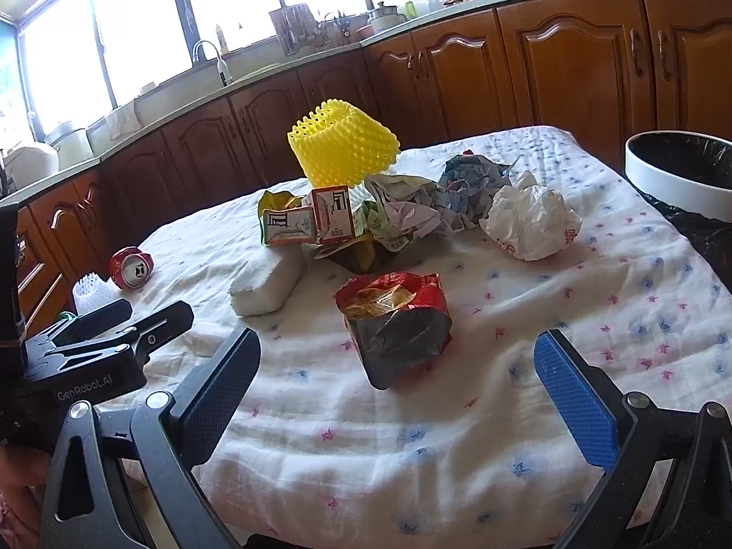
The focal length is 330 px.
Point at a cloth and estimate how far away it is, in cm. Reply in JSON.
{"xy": [461, 460], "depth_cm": 12.9}
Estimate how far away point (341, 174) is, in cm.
28.0
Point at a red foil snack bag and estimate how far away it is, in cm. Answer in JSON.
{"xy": [395, 315], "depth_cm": 15.8}
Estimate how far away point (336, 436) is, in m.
0.16
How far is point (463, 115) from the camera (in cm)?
117.2
